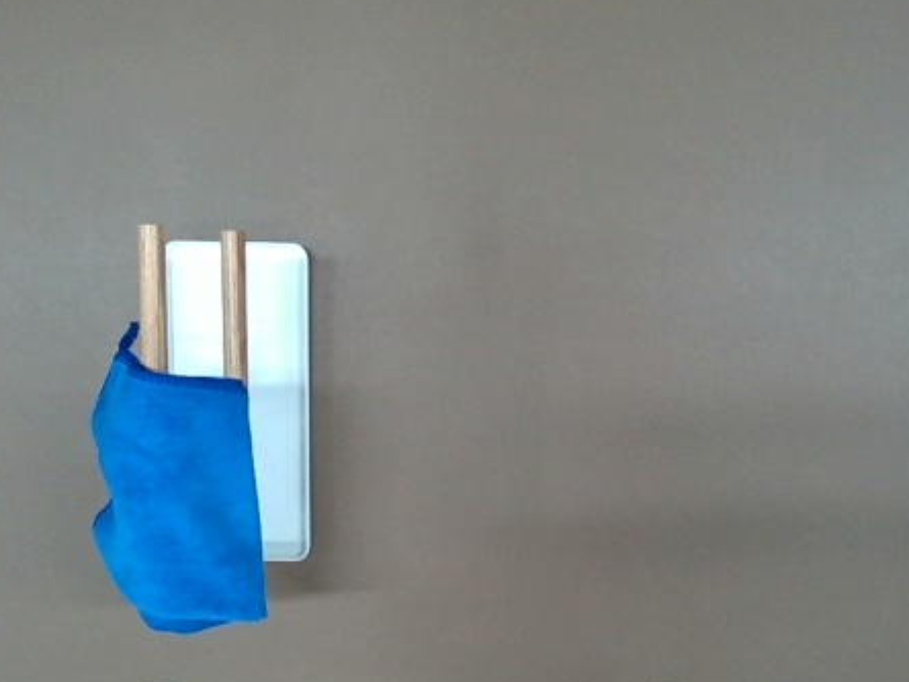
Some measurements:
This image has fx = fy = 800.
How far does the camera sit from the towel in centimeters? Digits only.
46.9
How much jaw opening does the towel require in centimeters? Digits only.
8.2
